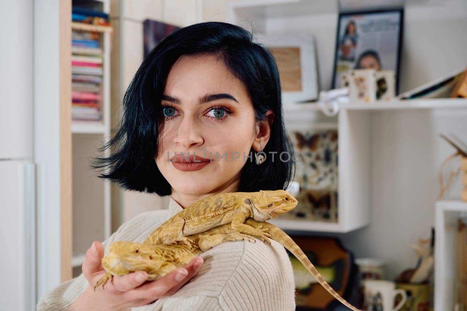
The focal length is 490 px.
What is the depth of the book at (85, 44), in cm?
185.0
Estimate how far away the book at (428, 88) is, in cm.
182.8
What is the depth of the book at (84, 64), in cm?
185.0
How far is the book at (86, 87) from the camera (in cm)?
186.6
